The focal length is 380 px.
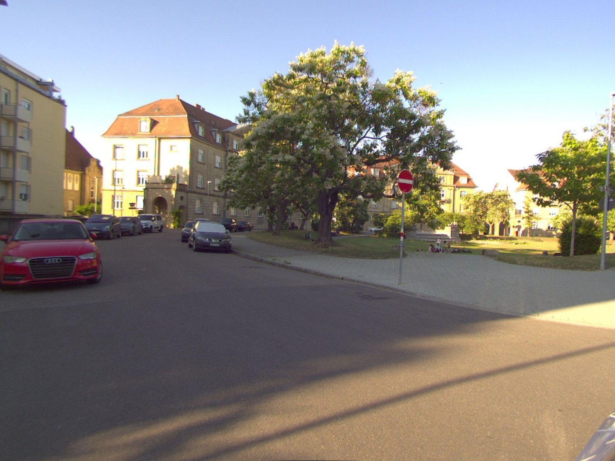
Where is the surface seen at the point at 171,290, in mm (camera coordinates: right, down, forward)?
(-2795, 1183, 7916)

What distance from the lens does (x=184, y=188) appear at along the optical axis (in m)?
59.3

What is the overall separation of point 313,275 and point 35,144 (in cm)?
4180

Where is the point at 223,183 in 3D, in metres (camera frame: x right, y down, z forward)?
(-8.22, -4.45, 37.60)

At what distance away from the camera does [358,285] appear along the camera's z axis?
9566 millimetres

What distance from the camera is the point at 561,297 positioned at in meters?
8.54

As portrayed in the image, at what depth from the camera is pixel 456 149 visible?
17.9m

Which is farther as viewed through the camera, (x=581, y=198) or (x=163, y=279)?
(x=581, y=198)

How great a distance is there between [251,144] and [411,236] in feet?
158

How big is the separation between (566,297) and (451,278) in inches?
112

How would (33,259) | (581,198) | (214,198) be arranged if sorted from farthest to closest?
(214,198), (581,198), (33,259)

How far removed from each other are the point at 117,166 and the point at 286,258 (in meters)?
57.1

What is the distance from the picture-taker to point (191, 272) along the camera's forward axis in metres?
10.4

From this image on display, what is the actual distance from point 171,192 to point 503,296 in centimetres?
5476

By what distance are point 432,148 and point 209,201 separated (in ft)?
178

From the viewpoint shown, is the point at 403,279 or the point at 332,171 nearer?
the point at 403,279

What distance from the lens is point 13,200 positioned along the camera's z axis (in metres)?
36.9

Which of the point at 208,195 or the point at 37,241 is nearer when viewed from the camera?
the point at 37,241

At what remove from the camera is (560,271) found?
13.0m

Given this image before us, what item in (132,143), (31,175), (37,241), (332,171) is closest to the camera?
(37,241)

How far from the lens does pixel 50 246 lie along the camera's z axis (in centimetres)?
797

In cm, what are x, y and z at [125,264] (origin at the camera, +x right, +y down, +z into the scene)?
(-570, 101, 1209)

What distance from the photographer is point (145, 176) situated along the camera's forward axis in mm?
61788
